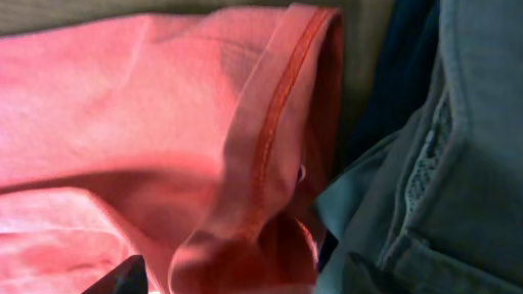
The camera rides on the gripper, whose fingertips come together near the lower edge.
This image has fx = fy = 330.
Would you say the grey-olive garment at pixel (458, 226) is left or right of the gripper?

Pretty sure it's right.

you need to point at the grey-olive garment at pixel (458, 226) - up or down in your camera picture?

Shift up.

